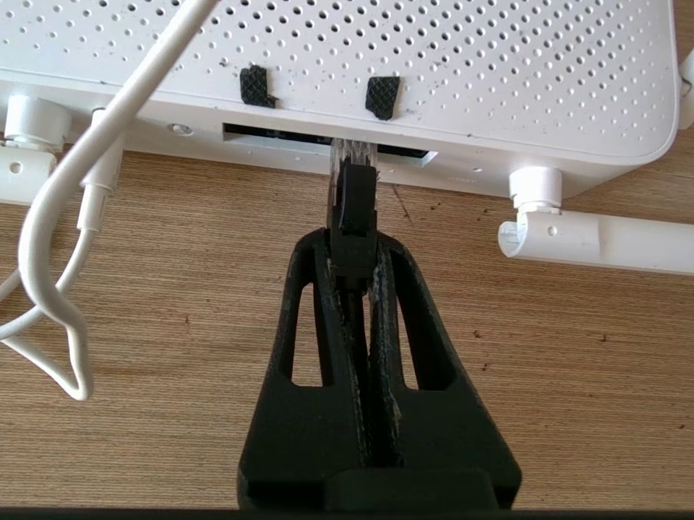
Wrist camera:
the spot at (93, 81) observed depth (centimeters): 10.6
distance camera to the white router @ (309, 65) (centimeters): 11.8
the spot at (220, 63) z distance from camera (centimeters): 11.3
